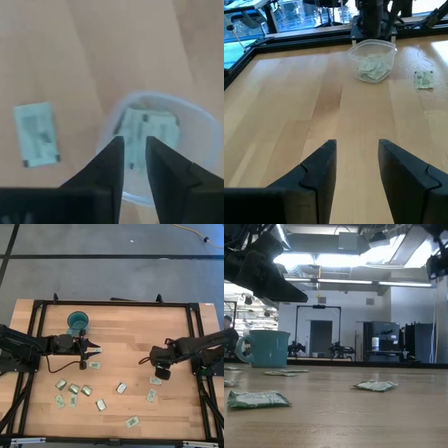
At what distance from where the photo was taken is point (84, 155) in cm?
19.5

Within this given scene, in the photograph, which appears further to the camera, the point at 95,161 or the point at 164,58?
the point at 164,58

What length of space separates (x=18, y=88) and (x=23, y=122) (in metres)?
0.031

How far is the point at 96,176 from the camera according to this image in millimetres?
61

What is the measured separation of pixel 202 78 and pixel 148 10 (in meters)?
0.081

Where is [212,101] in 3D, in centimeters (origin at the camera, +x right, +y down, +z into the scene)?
(9.9, -1.1, 19.6)

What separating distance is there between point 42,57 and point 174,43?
0.394 ft

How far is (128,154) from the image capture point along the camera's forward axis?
0.632ft

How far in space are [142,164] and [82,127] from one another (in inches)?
2.67

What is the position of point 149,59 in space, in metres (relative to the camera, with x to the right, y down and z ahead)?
(0.035, -0.048, 0.186)

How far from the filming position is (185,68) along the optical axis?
0.190m

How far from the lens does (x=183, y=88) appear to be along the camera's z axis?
19.2cm

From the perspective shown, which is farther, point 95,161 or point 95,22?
point 95,22

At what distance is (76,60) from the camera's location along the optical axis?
0.182 metres

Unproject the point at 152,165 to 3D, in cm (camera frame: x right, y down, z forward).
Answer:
(1.7, 2.3, 8.6)

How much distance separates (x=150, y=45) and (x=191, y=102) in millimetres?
67

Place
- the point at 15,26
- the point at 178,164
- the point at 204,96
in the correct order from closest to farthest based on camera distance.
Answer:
1. the point at 178,164
2. the point at 15,26
3. the point at 204,96

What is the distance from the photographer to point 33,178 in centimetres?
19.6

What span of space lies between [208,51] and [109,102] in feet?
0.345

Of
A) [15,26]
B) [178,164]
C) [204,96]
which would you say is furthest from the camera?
[204,96]

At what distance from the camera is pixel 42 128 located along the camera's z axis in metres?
0.189

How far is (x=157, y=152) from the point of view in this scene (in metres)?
0.079

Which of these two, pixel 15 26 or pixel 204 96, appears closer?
pixel 15 26
